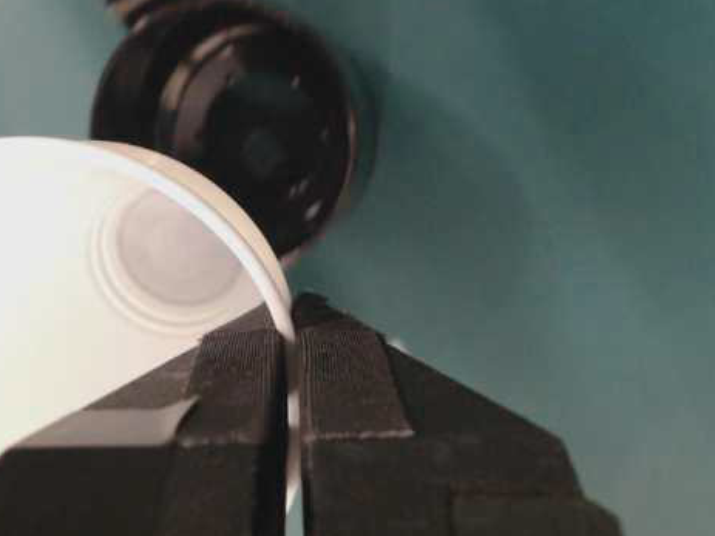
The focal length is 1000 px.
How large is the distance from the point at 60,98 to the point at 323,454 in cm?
27.0

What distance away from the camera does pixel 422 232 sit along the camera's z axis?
0.324m

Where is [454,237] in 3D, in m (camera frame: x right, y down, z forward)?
(0.031, -0.010, 0.323)

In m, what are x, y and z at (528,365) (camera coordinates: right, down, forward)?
(0.055, 0.031, 0.326)

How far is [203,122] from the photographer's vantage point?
313 mm

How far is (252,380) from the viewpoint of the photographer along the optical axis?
0.114m

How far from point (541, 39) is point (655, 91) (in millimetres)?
38

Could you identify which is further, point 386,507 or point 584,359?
point 584,359

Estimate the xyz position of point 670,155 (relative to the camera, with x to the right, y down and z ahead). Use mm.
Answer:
(95, -34, 310)

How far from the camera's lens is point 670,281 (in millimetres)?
316

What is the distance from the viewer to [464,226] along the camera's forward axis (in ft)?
1.056

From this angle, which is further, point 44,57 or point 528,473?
point 44,57

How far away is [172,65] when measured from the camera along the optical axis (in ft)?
0.955

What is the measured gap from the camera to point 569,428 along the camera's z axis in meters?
0.327

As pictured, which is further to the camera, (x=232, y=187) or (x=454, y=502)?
(x=232, y=187)

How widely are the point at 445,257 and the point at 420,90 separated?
0.175ft

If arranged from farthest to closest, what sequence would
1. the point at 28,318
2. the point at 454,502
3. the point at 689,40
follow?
the point at 689,40 → the point at 28,318 → the point at 454,502

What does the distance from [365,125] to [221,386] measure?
7.43 inches

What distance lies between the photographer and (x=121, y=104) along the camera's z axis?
0.907ft

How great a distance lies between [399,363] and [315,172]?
20.2cm

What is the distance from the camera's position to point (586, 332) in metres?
0.322

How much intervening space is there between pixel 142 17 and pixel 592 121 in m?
0.138

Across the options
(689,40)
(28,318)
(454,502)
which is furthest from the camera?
(689,40)
